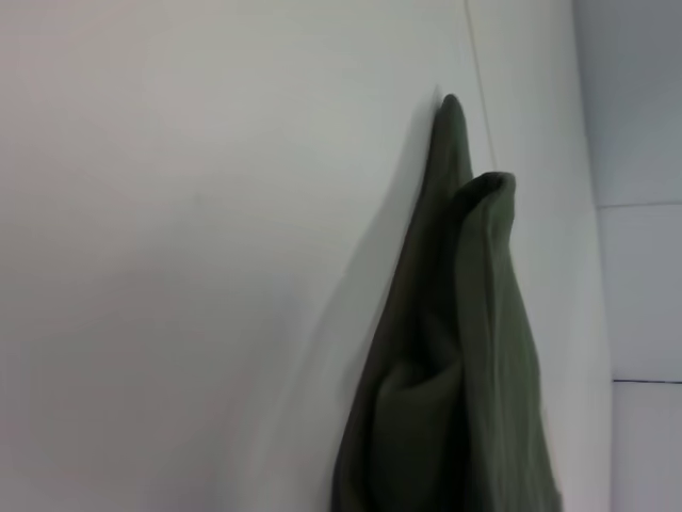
> How far away does the spot at (383, 493) sit from the point where this was shot (cm)? Tell me briefly.
From the lens, the spot at (383, 493) is about 19.5 cm away.
> distance from camera to the shirt @ (469, 352) (cm)? Tell me briefly.
In camera coordinates, the shirt @ (469, 352) has a depth of 22.0 cm.
> distance from camera to the spot at (664, 383) (cm)? Tell me briefly.
In camera coordinates, the spot at (664, 383) has a depth of 122.1 cm.
> From the camera's point of view, is the spot at (118, 190) more than 7.6 cm away? True or false?
true
> what is distance of the spot at (531, 243) to the camera
(in cm) Tell me briefly.
From the viewpoint of this photo, the spot at (531, 243) is 49.9 cm away.
